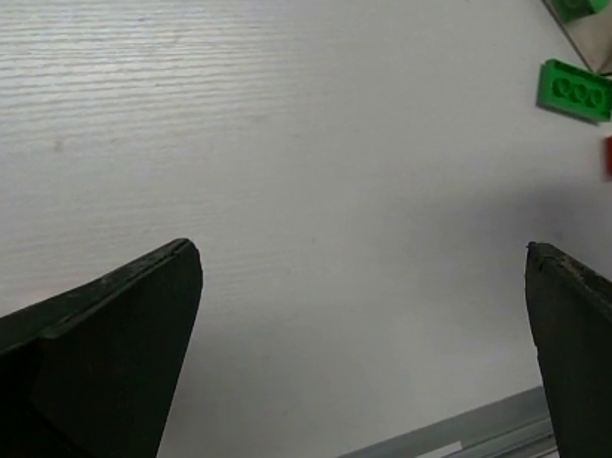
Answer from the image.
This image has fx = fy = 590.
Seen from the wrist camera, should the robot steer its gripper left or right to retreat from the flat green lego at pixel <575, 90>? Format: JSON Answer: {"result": "left"}
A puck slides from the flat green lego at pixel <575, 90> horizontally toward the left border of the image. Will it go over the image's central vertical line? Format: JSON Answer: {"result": "yes"}
